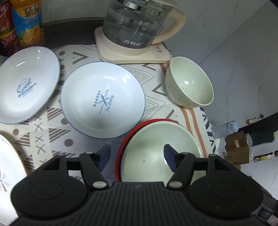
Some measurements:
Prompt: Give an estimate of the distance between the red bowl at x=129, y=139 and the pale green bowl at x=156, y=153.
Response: 90 mm

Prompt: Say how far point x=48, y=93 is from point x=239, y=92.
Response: 974 mm

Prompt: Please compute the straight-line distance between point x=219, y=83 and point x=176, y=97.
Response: 723 mm

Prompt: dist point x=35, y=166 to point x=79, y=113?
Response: 145 mm

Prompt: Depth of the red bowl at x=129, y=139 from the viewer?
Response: 189 mm

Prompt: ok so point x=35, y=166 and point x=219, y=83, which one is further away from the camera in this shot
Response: point x=219, y=83

